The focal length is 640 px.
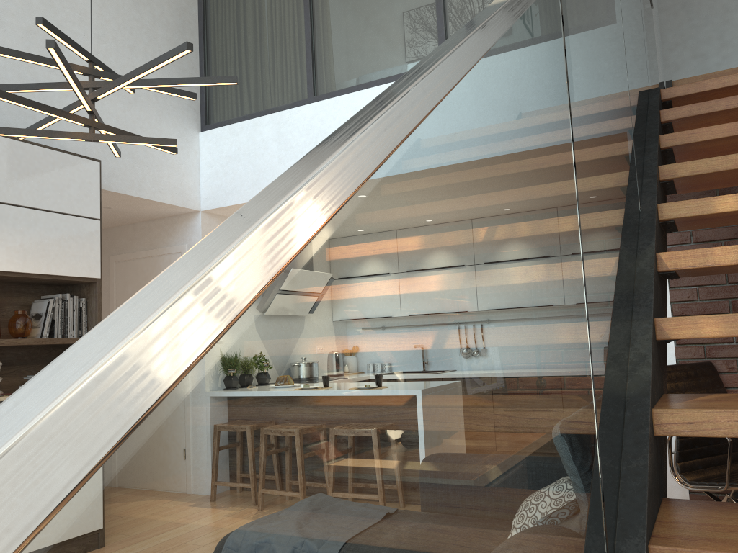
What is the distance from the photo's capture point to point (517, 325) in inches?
23.9

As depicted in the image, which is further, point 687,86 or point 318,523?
point 687,86

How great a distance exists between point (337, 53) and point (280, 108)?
0.64 m

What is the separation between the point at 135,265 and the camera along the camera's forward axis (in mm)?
5878

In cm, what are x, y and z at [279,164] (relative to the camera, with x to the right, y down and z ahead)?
(-72, -91, 517)

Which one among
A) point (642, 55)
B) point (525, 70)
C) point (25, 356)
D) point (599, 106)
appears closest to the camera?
point (525, 70)

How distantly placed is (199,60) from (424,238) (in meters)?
5.82

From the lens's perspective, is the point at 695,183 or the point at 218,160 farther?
the point at 218,160

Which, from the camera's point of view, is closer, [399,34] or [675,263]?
[675,263]

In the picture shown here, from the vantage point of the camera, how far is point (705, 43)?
746cm

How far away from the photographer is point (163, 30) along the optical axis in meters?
5.35

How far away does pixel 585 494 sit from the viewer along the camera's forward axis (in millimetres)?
811

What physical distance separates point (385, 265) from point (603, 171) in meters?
1.01

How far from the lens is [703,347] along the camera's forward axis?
3.65 m

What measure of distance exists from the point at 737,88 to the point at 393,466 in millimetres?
3044

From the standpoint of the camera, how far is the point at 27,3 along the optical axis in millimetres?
4255

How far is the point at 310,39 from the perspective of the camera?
514cm

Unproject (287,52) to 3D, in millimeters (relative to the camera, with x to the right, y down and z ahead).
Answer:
(-668, -1844, 5268)

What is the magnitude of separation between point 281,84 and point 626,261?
14.2 ft

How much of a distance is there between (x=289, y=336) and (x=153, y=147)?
2.56 metres

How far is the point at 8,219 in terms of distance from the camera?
12.0ft

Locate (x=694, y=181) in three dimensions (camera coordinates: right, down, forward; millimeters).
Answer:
(1117, -328, 2194)

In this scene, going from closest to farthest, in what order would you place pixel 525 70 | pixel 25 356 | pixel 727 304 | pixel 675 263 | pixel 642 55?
pixel 525 70, pixel 675 263, pixel 642 55, pixel 727 304, pixel 25 356
